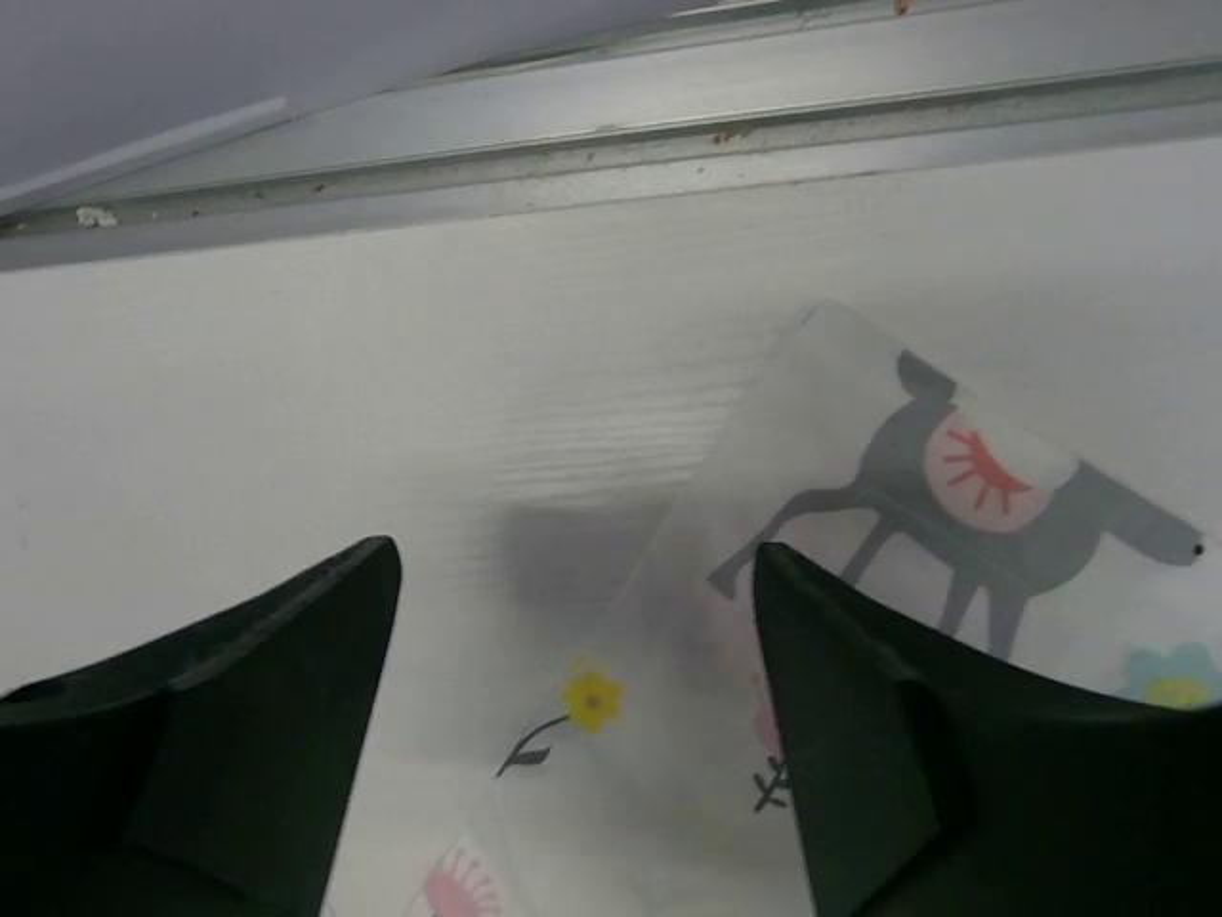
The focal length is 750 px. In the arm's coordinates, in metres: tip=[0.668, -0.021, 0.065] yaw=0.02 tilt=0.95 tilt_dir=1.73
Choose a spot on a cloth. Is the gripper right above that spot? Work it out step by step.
Cloth: at (638, 801)
Where the gripper would land: (601, 549)
Error right in the picture ≈ 0.009 m
Error up in the picture ≈ -0.059 m
Picture right, in the arm's axes = (cos(yaw), sin(yaw)) = (cos(0.02), sin(0.02)) = (1.000, 0.020)
Picture up, in the arm's axes = (-sin(yaw), cos(yaw)) = (-0.020, 1.000)
Move = error right * picture right + error up * picture up = 0.009 * (1.000, 0.020) + (-0.059) * (-0.020, 1.000) = (0.010, -0.059) m
New position = tip + move = (0.668, -0.021) + (0.010, -0.059) = (0.678, -0.080) m
Length of the move = sqrt(0.010^2 + (-0.059)^2) = 0.060 m
Lined up (within 0.02 m)? 0.060 >= 0.02, so no
